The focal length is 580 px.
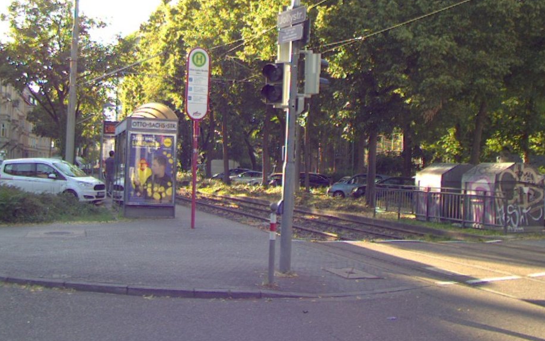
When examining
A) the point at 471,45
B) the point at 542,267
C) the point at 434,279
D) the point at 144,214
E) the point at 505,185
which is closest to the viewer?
the point at 434,279

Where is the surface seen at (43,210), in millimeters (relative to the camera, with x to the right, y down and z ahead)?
(-5683, 962, 13845)

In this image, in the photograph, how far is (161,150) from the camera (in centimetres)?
1526

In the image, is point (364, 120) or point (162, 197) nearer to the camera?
point (162, 197)

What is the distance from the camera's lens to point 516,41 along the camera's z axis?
2377 cm

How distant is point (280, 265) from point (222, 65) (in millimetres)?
24508

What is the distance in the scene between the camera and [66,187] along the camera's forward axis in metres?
19.8

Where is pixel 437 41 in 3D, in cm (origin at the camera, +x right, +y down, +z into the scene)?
(524, -401, 1998)

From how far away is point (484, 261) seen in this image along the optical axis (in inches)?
415

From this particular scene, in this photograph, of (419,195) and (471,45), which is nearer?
(419,195)

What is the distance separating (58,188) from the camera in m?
18.2

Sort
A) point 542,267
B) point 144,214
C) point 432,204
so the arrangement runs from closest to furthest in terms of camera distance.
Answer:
point 542,267 → point 144,214 → point 432,204

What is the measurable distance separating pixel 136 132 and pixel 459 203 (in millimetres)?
9158

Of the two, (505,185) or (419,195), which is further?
(419,195)

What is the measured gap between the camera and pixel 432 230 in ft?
56.6

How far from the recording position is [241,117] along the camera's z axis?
68.6 metres

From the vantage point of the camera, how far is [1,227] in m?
11.5

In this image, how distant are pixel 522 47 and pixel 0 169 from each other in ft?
65.9

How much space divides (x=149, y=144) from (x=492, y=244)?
8319mm

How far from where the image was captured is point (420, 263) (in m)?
9.70

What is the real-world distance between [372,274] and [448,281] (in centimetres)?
95

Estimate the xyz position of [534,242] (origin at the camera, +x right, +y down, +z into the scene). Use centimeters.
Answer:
(570, 153, 1410)

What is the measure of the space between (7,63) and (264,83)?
99.7 feet
